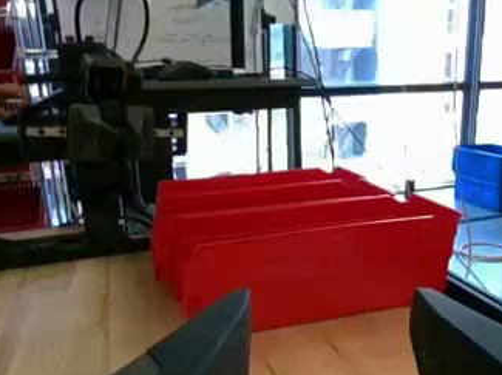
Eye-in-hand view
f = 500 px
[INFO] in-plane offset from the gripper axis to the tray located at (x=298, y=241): 0.3 centimetres to the left, 11.5 centimetres down
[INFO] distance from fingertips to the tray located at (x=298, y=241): 34.0 centimetres
